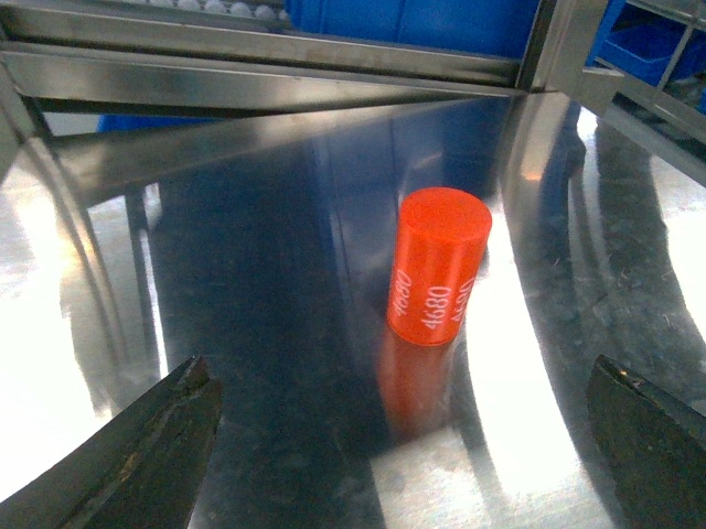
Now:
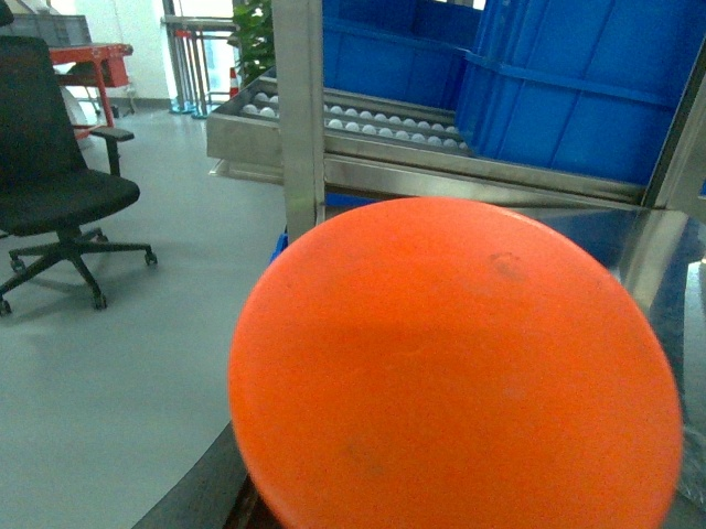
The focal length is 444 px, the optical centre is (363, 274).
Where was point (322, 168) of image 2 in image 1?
[3, 69]
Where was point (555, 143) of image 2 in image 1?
[399, 3]
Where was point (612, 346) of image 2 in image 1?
moved
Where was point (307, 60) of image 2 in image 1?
out of view
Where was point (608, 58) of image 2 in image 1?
out of view
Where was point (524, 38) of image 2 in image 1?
out of view
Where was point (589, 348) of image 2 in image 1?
moved
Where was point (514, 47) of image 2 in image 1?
out of view
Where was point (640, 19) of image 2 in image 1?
out of view
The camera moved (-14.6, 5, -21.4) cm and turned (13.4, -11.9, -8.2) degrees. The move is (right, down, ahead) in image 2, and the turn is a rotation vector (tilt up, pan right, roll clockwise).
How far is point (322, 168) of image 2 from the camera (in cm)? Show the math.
Match in image 1: (3, 69)
Lens distortion: small
Corrected for the turn = (3, 69) rotated by (-13.4, 11.9, 8.2) degrees = (174, 168)
Disparity in x = 174 - 322 = -148 px
Pixels from centre = 174 - 363 = -189 px
Depth = (focal length · move right - pixels from centre · move ahead) / disparity = (444 · (-14.6) - (-189) · (-21.4)) / (-148) = (-6482.4 - 4044.6) / (-148) = -10527 / (-148) = 71.1 cm
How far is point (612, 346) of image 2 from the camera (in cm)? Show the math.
Match in image 1: it moved, so can't triangulate
Depth ≈ 6.5 cm
